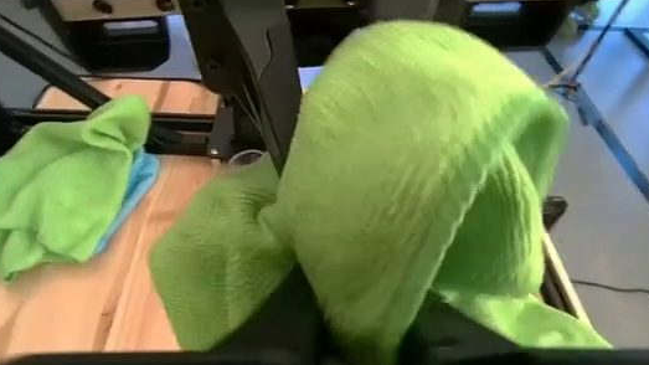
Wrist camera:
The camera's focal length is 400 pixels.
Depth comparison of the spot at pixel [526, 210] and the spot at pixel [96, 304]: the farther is the spot at pixel [96, 304].
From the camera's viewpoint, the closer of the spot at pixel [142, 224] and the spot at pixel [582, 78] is the spot at pixel [142, 224].
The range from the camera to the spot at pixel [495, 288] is 8.8 centimeters.
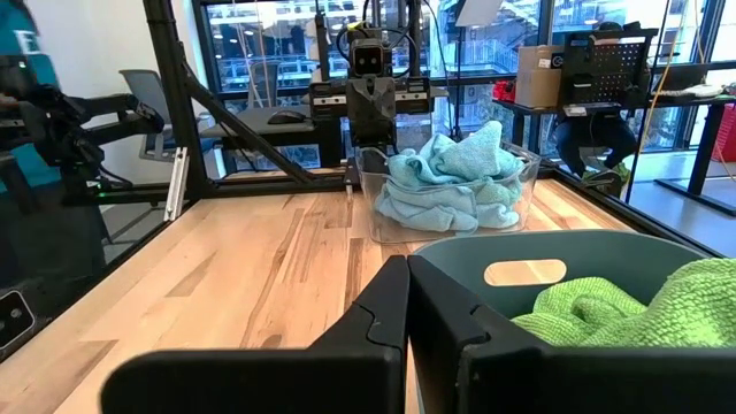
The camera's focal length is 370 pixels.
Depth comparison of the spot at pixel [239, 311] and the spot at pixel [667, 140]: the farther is the spot at pixel [667, 140].
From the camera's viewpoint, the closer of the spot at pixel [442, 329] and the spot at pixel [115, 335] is the spot at pixel [442, 329].
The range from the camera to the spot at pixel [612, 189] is 66.1 centimeters.
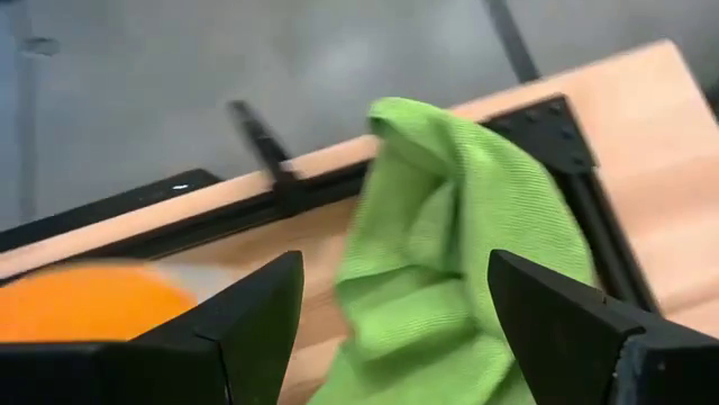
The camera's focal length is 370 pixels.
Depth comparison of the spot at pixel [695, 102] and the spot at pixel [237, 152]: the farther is the spot at pixel [237, 152].
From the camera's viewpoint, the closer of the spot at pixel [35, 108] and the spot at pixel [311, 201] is the spot at pixel [311, 201].
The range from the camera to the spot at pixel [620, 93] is 28.3 centimeters.
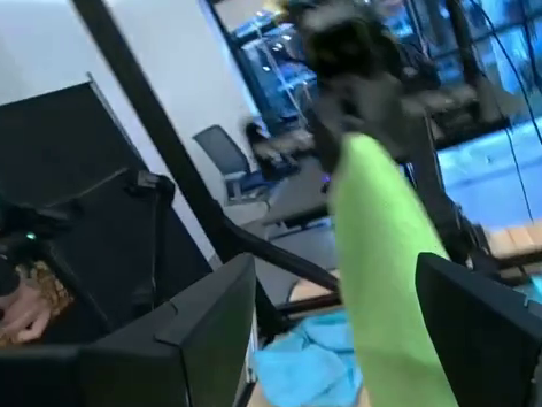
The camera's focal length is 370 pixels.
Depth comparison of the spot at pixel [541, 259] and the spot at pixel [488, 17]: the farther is the spot at pixel [488, 17].
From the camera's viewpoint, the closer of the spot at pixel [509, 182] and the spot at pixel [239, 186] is the spot at pixel [509, 182].
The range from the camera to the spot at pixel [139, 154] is 273.9 centimeters.
